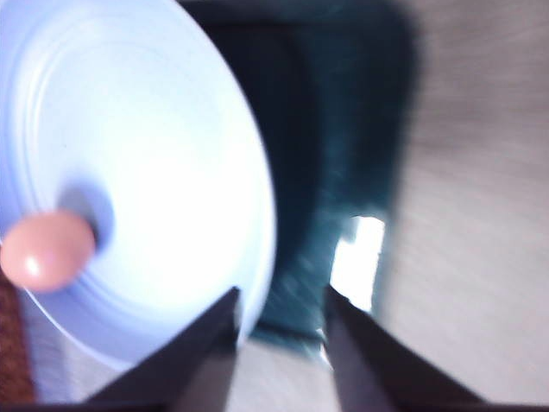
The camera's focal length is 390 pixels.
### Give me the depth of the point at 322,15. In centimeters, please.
Around 15.4 cm

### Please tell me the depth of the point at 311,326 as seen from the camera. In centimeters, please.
Around 20.0 cm

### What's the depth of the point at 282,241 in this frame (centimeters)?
Around 19.3 cm

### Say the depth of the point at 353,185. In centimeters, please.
Around 17.1 cm

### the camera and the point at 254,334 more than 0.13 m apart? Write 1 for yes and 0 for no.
1

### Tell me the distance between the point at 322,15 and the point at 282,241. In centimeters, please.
Around 10.2 cm

